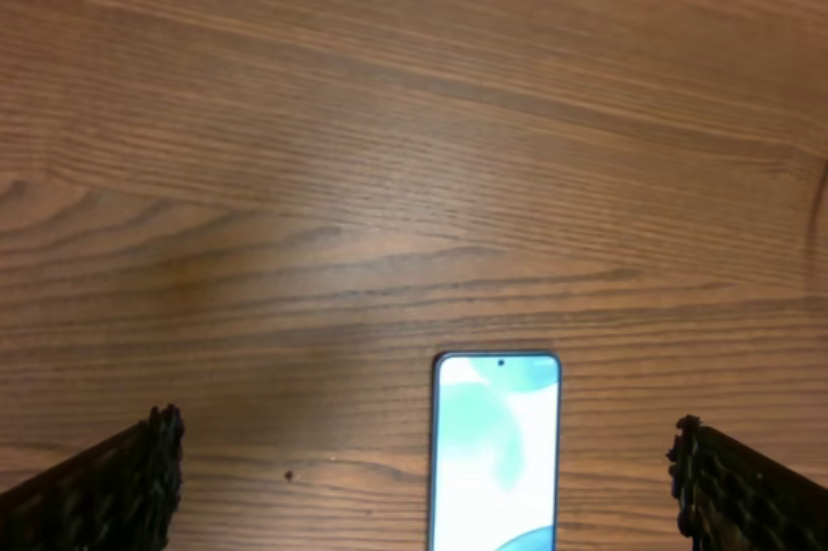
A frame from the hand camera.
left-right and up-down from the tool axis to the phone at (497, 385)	3.7 cm right, 11.7 cm down
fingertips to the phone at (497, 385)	20.3 cm
